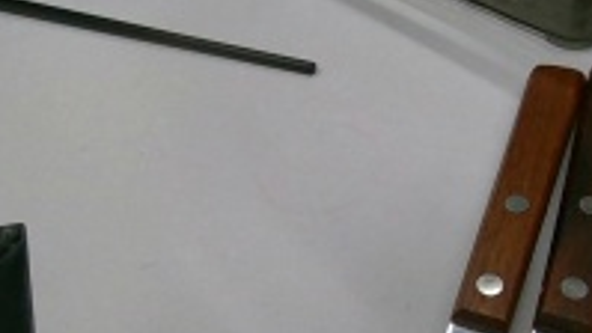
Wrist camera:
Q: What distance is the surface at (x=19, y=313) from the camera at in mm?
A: 79 mm.
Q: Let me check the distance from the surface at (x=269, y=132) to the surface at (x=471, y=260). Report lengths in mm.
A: 83 mm.
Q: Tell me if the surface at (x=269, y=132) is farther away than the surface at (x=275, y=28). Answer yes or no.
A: No.
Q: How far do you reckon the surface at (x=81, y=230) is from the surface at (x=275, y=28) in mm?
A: 113 mm.
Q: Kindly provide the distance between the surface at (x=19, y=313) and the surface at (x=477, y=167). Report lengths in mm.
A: 143 mm.
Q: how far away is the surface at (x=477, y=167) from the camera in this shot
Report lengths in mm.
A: 191 mm.
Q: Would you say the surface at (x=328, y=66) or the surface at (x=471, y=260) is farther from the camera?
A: The surface at (x=328, y=66).
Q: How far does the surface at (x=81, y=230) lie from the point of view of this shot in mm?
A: 193 mm.
